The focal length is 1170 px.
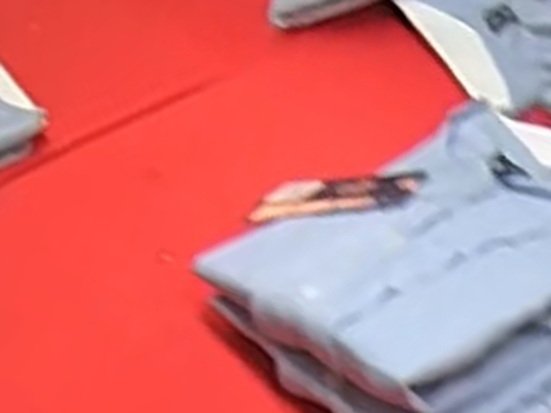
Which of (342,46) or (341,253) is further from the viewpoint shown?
(342,46)

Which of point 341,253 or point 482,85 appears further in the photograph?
point 482,85

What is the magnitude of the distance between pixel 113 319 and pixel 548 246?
294 mm

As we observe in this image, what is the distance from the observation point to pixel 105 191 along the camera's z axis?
2.990 feet

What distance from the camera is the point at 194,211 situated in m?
0.869

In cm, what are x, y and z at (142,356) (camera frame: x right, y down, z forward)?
(-8.5, 9.5, 76.2)

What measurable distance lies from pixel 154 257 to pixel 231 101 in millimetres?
207

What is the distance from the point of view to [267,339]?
2.219ft

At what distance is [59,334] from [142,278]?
2.61 inches

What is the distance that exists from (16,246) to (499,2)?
1.433ft

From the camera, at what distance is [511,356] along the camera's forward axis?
0.622 meters

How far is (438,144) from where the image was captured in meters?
0.817

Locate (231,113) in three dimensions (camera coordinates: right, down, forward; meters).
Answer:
(-0.036, -0.077, 0.975)

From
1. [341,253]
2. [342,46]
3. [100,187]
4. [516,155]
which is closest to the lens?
[341,253]

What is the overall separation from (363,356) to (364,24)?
1.641 ft

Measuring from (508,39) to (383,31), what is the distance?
0.452 ft

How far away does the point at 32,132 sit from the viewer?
3.281 feet

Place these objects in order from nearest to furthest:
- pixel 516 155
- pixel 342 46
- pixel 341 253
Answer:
pixel 341 253 < pixel 516 155 < pixel 342 46

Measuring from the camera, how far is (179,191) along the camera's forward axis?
2.927 ft

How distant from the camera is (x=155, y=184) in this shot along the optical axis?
90.4cm

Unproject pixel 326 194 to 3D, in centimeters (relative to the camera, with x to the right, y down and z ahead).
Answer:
(3.5, -0.8, 80.4)

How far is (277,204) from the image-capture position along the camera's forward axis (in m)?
0.802
